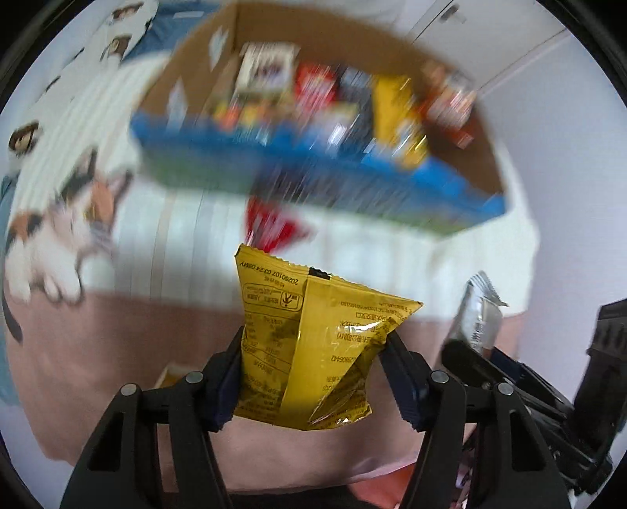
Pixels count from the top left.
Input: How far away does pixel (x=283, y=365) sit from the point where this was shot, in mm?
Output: 91
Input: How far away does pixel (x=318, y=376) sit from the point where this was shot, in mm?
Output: 92
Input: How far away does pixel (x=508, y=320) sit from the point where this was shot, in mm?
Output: 303
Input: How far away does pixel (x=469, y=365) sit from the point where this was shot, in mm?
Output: 112
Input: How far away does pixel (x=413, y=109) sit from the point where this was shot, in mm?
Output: 272
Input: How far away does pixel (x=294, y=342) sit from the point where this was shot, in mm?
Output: 91
